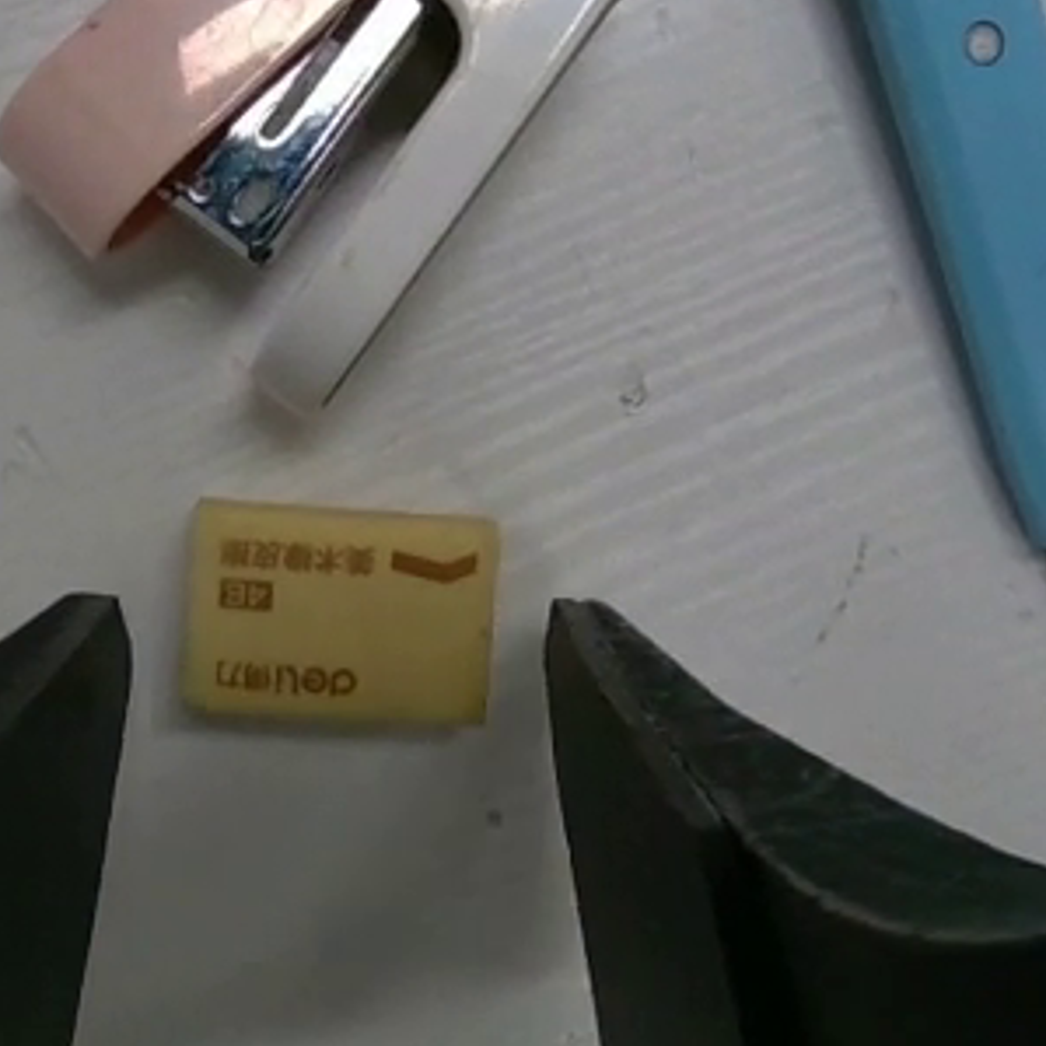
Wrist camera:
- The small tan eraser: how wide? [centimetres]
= 2.2
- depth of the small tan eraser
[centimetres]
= 14.4
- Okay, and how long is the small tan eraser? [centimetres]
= 3.2
